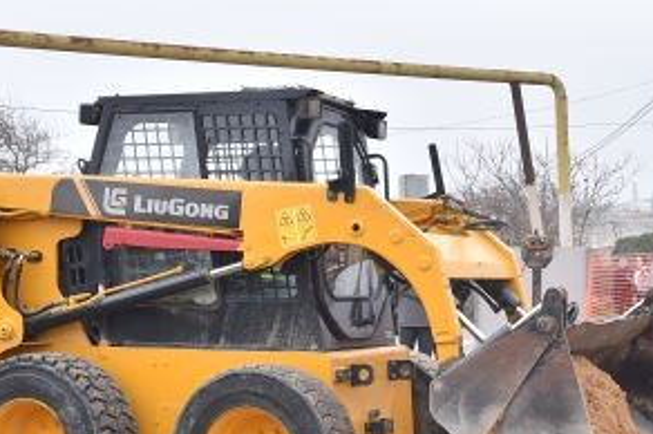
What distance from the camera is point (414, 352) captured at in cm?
738

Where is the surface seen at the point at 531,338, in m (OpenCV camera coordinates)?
(0.93, 0.55, 6.00)

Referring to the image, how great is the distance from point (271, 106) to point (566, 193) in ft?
27.8

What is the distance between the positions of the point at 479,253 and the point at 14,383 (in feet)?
8.97

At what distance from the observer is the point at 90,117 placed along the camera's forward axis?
7902mm

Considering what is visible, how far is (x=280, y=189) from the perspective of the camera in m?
6.85

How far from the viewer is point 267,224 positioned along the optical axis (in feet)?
22.5

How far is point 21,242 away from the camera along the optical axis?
7.57 m

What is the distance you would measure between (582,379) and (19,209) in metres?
3.19

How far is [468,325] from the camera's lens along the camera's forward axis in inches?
268

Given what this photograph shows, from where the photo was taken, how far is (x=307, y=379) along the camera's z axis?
643 centimetres

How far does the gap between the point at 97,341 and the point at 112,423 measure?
70cm

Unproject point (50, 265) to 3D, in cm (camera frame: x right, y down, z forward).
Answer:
(-150, 27, 749)

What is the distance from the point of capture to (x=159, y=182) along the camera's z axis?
720cm

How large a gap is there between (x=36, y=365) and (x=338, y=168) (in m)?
1.93

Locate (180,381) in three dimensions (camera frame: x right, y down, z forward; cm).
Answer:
(-76, 85, 701)

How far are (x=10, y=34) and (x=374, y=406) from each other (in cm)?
502

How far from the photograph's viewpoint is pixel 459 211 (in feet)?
26.9
